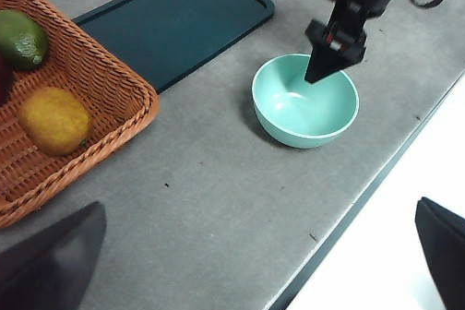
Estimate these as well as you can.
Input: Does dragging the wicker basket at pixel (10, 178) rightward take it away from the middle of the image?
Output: no
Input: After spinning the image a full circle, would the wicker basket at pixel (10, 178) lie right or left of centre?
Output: left
